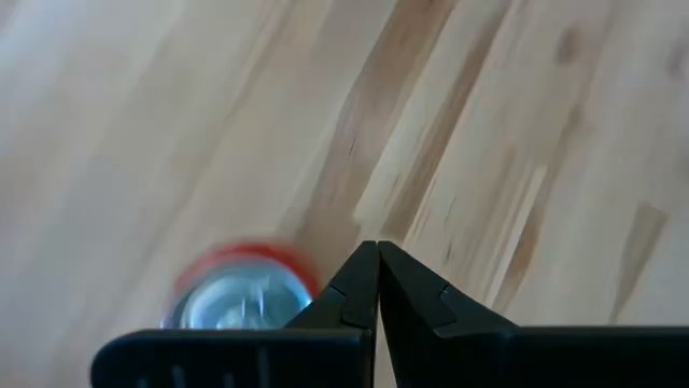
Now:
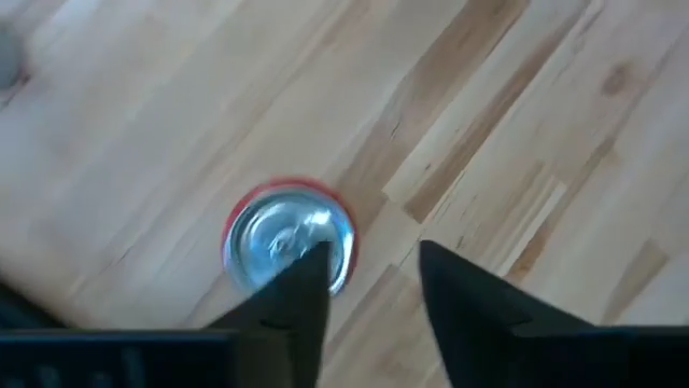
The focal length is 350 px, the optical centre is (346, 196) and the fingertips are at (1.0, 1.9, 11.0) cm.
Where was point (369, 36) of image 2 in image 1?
[304, 54]
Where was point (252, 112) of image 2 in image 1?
[191, 168]
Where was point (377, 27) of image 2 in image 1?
[310, 44]
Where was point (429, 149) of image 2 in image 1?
[393, 160]
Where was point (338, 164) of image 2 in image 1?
[298, 200]
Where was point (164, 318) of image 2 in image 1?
out of view
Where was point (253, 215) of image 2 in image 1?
[190, 298]
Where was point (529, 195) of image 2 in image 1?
[509, 186]
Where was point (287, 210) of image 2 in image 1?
[230, 287]
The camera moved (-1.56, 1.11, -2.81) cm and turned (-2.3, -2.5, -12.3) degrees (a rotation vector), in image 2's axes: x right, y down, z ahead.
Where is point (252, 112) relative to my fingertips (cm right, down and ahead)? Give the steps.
Match in image 1: (191, 168)
Lens distortion: small
With the camera's turn undone = (191, 168) rotated by (2.3, 2.5, 12.3) degrees = (219, 124)
Disparity in x = 219 - 252 = -33 px
Pixels from centre = 219 - 346 = -127 px
Depth = (focal length * move right - pixels from centre * move ahead) / disparity = (350 * (-1.56) - (-127) * (-2.81)) / (-33) = (-546 - 356.87) / (-33) = -902.87 / (-33) = 27.4 cm
Right of the camera = (x - centre x) * depth / focal length = (252 - 346) * 27.4 / 350 = -7.4 cm
Down from the camera = (y - centre y) * depth / focal length = (112 - 196) * 27.4 / 350 = -6.6 cm
Offset = (right, down, depth) - fingertips = (-7.4, -6.6, 27.4) - (1.0, 1.9, 11.0) = (-8.4, -8.5, 16.4) cm
If I closed now, would that point be between the fingertips? no
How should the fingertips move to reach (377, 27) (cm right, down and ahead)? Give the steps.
Match in image 1: (310, 44)
Lens distortion: small
With the camera's turn undone = (310, 44) rotated by (2.3, 2.5, 12.3) degrees = (360, 25)
Disparity in x = 360 - 377 = -17 px
Pixels from centre = 360 - 346 = 14 px
Depth = (focal length * move right - pixels from centre * move ahead) / disparity = (350 * (-1.56) - 14 * (-2.81)) / (-17) = (-546 - (-39.34)) / (-17) = -506.66 / (-17) = 29.8 cm
Right of the camera = (x - centre x) * depth / focal length = (377 - 346) * 29.8 / 350 = 2.6 cm
Down from the camera = (y - centre y) * depth / focal length = (27 - 196) * 29.8 / 350 = -14.4 cm
Offset = (right, down, depth) - fingertips = (2.6, -14.4, 29.8) - (1.0, 1.9, 11.0) = (1.6, -16.3, 18.8) cm
If I closed now, would that point be between the fingertips? no
